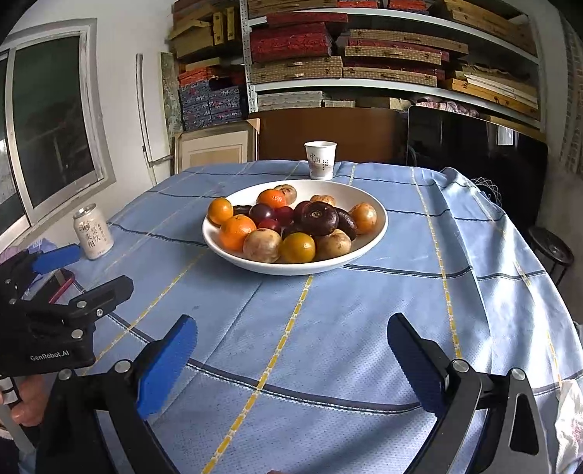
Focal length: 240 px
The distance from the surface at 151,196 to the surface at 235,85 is 50.5 in.
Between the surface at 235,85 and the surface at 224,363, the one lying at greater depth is the surface at 235,85.
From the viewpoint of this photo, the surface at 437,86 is 37.3 in away.
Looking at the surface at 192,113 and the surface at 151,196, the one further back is the surface at 192,113.
